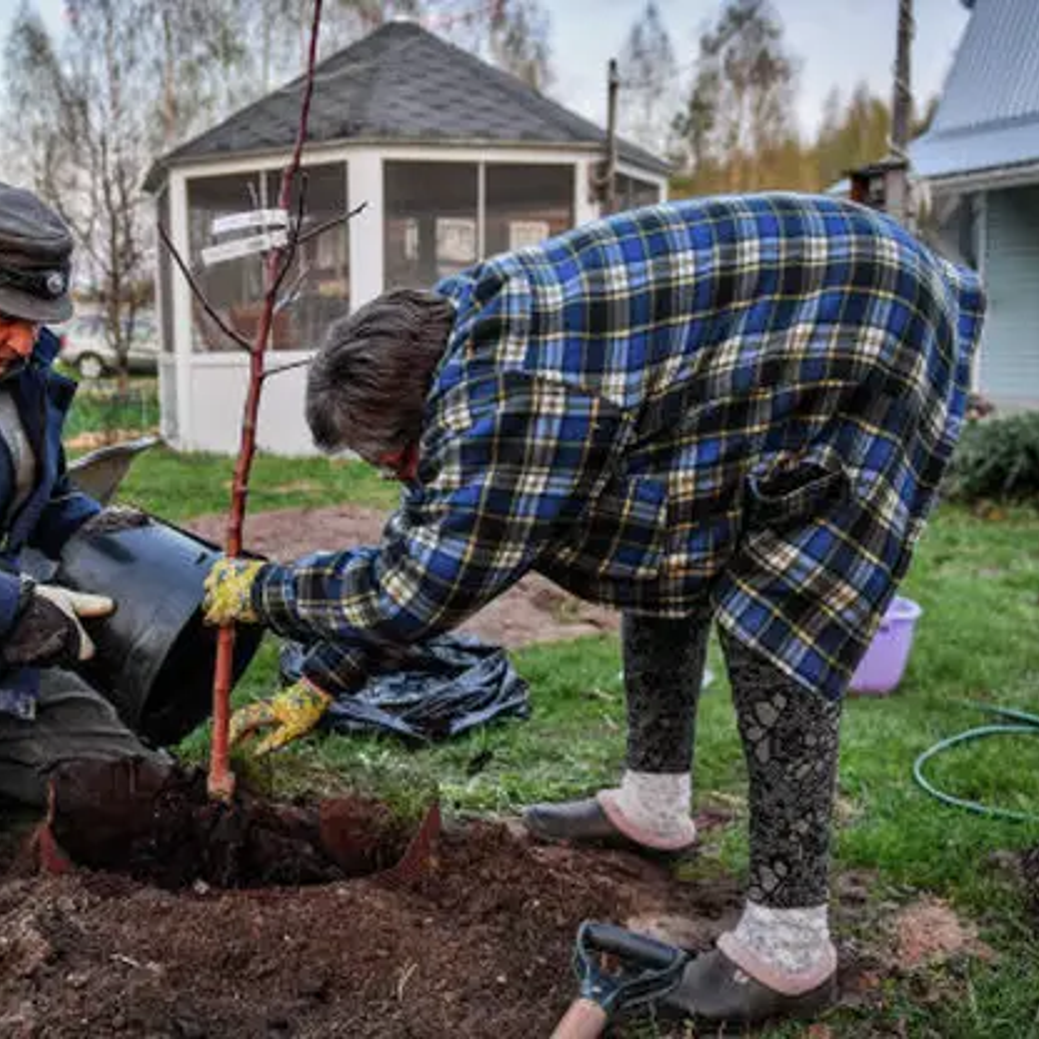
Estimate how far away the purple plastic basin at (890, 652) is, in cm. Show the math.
Edges: (916, 601), (868, 695)
Physical span ~ 36.7 cm
Span in pixels = sqrt((916 - 868)**2 + (695 - 601)**2) = 106 px
Focal length ~ 1230 px
Depth = focal length * physical span / span in pixels = 1230 * 36.7 / 106 = 425.9 cm
